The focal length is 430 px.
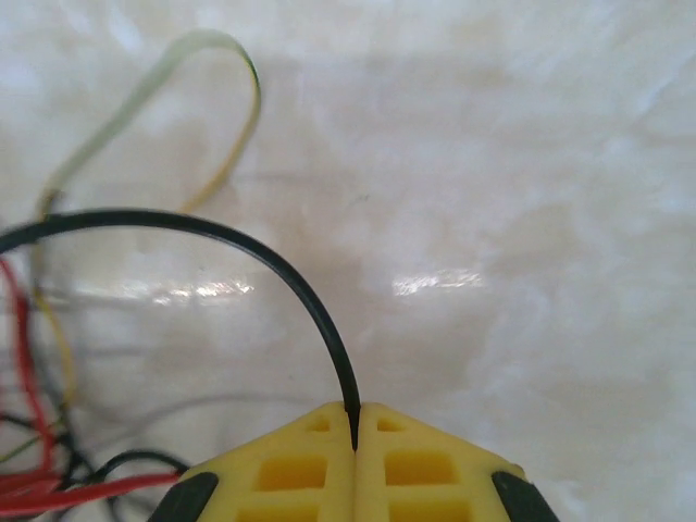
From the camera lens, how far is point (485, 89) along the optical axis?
14.9 centimetres

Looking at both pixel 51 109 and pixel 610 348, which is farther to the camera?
pixel 610 348

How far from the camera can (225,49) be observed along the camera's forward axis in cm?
14.2

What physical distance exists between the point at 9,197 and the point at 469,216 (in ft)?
0.521

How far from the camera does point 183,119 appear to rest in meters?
0.144

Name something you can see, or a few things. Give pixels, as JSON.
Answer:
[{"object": "black cable", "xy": [277, 260]}]

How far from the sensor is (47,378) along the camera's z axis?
15.1cm

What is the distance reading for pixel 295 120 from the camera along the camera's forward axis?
0.146 m

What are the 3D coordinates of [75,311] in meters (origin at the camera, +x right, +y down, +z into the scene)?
(-0.096, 0.016, 0.149)

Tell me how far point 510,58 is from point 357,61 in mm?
54

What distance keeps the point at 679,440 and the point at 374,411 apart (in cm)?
15.8

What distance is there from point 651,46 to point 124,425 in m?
0.234

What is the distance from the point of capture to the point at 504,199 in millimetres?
154

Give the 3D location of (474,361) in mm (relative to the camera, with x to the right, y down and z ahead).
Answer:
(47, 36, 160)

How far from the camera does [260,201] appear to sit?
0.149 meters

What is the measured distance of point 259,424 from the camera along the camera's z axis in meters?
0.158
